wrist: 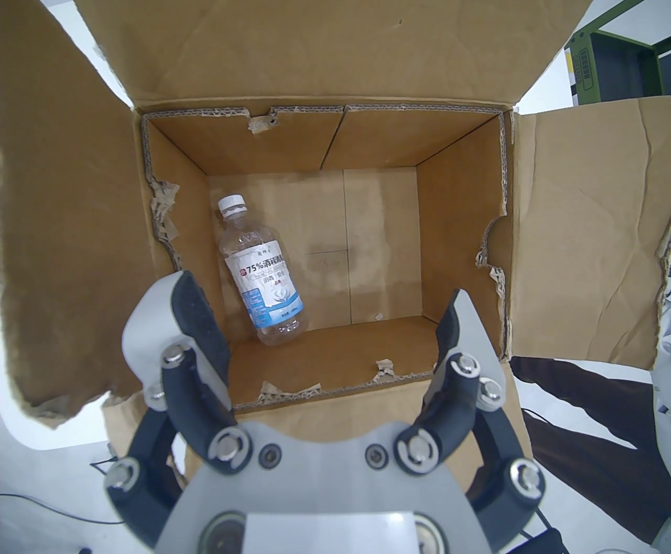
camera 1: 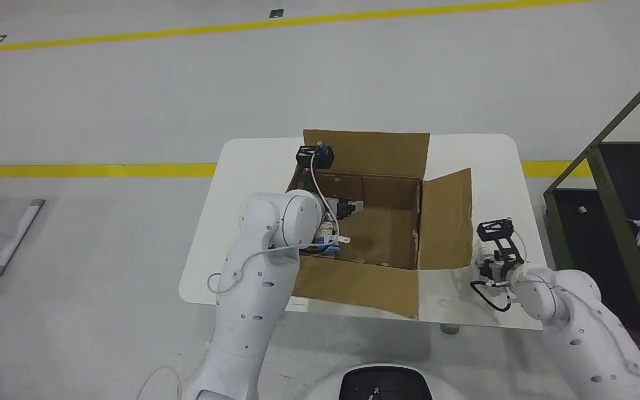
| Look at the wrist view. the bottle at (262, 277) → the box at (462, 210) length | 24 centimeters |
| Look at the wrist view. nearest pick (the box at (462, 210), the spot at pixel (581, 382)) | The box at (462, 210) |
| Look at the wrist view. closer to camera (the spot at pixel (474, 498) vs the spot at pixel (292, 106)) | The spot at pixel (474, 498) |
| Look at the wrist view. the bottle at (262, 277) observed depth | 28 centimeters |
